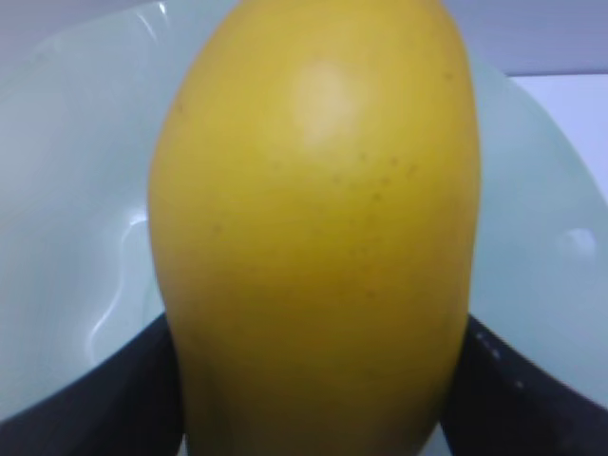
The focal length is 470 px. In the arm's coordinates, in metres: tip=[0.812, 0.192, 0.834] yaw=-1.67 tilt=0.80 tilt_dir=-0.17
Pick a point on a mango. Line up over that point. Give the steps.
Mango: pixel (319, 237)
Spot straight below the gripper: (313, 334)
Offset right in the image ≈ -0.004 m
Offset up in the image ≈ 0.004 m
Image right, in the arm's axes = (cos(yaw), sin(yaw)) = (cos(-1.67), sin(-1.67)) = (-0.099, -0.995)
Image up, in the arm's axes = (-sin(yaw), cos(yaw)) = (0.995, -0.099)
Move = offset right × image right + offset up × image up = -0.004 × (-0.099, -0.995) + 0.004 × (0.995, -0.099) = (0.004, 0.004) m
Goal = tip + move = (0.812, 0.192) + (0.004, 0.004) = (0.816, 0.196) m
Distance to move = √(0.004² + 0.004²) = 0.006 m
Lined up already (within 0.02 m)? 0.006 < 0.02, so yes
